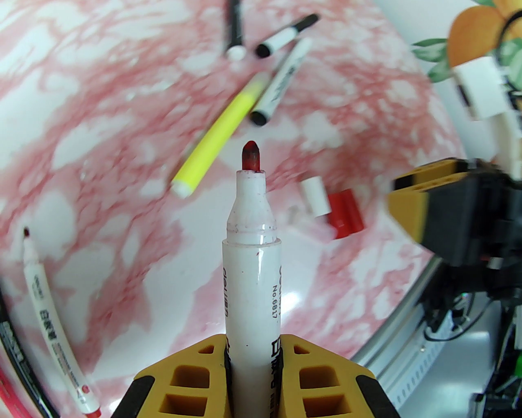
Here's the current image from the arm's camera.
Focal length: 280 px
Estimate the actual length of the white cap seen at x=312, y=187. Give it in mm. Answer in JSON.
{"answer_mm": 31}
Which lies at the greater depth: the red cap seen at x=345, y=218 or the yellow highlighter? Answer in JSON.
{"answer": "red cap"}
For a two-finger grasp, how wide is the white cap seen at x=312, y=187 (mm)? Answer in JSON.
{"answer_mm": 18}
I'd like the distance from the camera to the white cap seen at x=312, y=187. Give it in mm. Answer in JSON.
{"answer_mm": 216}
